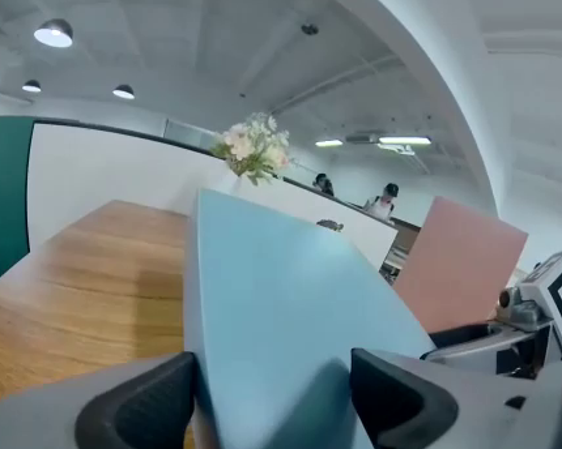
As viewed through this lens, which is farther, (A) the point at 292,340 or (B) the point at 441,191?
(B) the point at 441,191

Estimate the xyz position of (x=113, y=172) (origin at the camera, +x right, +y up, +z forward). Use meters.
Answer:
(-0.523, 0.181, 0.503)

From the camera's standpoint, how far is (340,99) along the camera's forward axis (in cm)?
399.6

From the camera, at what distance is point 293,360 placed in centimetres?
8.0

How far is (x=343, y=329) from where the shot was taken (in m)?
0.107

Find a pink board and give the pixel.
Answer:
(458, 268)

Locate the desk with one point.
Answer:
(51, 304)

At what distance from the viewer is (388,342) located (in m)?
0.114

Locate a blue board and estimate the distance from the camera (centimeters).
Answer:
(285, 343), 8.7 centimeters

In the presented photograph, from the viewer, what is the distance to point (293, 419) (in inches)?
2.22

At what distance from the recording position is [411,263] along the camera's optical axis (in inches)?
17.27

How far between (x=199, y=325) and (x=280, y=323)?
4.1 cm

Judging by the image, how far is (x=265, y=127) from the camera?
0.427m

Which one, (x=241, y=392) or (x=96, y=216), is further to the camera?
(x=96, y=216)

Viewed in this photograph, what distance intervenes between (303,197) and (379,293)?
684 mm

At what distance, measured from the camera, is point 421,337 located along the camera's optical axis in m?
0.132

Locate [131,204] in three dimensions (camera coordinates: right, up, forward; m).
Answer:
(-0.471, 0.078, 0.534)

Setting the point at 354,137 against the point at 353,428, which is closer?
the point at 353,428

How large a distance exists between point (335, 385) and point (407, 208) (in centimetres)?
538.3

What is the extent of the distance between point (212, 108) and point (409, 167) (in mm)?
5389
